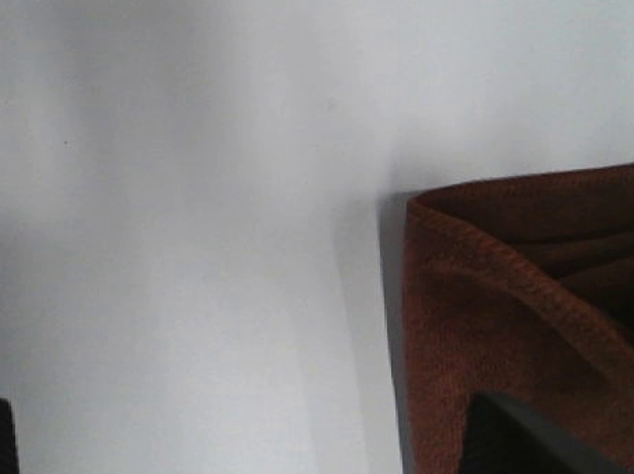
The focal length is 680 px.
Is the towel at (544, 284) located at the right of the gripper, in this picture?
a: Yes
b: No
a
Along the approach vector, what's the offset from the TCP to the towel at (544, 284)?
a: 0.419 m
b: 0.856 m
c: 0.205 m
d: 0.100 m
d
